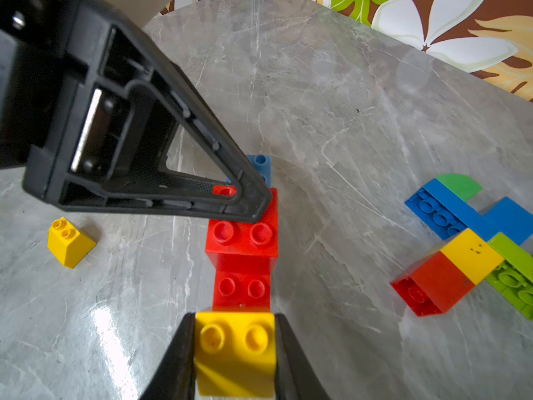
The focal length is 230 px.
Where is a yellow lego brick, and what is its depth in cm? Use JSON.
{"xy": [70, 243], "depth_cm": 21.8}
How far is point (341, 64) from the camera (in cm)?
38.0
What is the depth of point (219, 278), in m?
0.113
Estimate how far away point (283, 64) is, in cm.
38.7
